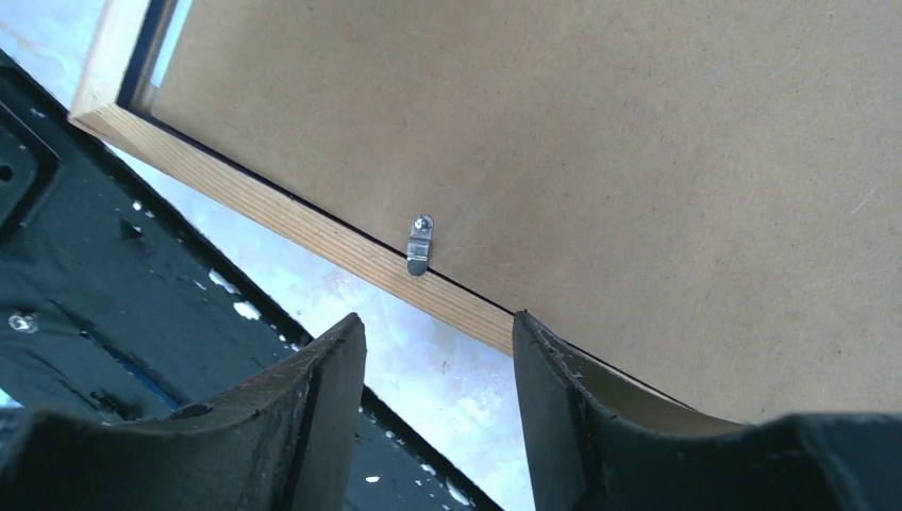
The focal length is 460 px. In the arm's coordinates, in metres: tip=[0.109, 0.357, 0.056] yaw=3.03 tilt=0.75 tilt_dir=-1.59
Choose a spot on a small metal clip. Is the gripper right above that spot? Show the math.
Small metal clip: at (420, 245)
Going straight down, the gripper lands at: (445, 304)
Gap right in the picture: about -0.010 m
Gap up in the picture: about 0.022 m
Picture right, in the arm's axes = (cos(yaw), sin(yaw)) = (cos(3.03), sin(3.03)) = (-0.994, 0.111)
Picture up, in the arm's axes = (-sin(yaw), cos(yaw)) = (-0.111, -0.994)
Move = gap right * picture right + gap up * picture up = -0.010 * (-0.994, 0.111) + 0.022 * (-0.111, -0.994) = (0.007, -0.023) m
Target = tip + move = (0.109, 0.357) + (0.007, -0.023) = (0.116, 0.334) m
Distance to move = sqrt(0.007^2 + (-0.023)^2) = 0.024 m
Lined up (within 0.02 m)? 0.024 >= 0.02, so no
